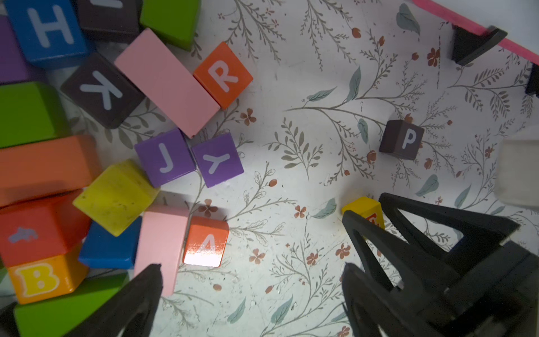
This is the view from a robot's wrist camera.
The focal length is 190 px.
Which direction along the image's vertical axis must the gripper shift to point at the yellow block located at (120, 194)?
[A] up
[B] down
[A]
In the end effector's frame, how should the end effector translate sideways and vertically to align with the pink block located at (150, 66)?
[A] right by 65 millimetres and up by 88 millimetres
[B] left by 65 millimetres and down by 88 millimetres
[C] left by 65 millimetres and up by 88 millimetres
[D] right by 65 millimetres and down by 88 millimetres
[C]
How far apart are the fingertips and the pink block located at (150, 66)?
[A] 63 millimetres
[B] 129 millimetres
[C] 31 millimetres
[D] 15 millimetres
[B]
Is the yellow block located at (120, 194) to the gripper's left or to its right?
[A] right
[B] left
[B]
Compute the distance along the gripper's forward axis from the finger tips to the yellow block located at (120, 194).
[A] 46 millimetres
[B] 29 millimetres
[B]
